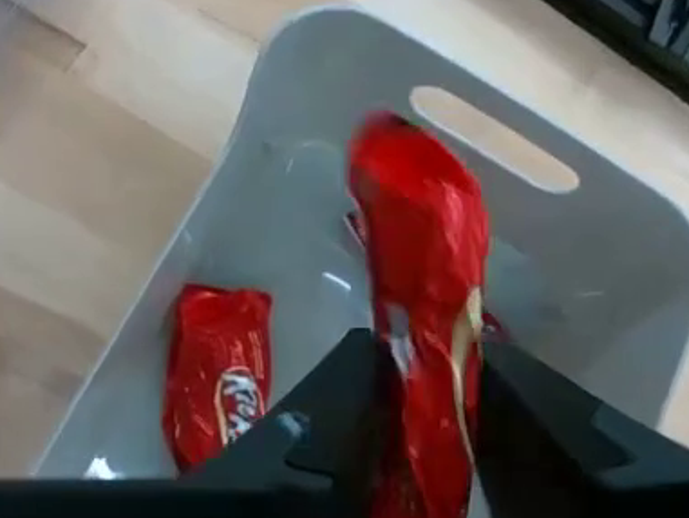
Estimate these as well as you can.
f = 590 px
1. Which one is less deep in the scene, the spot at column 617, row 38 or the spot at column 154, row 466?
the spot at column 154, row 466
2. Which is nearest the camera out of the spot at column 583, row 216 and the spot at column 601, row 431?
the spot at column 601, row 431
3. What's the camera depth reading for the spot at column 413, row 337, in millimetres?
90 millimeters
4. Who's farther from the camera here, the spot at column 62, row 464 or the spot at column 297, row 428?
the spot at column 62, row 464
5. What's the spatial distance between the spot at column 413, row 337 and the spot at column 617, row 38, in millimetres?
223 millimeters
6. Let me check the distance from the spot at column 601, row 431 to the spot at column 154, row 466. [millimetres]
171 millimeters
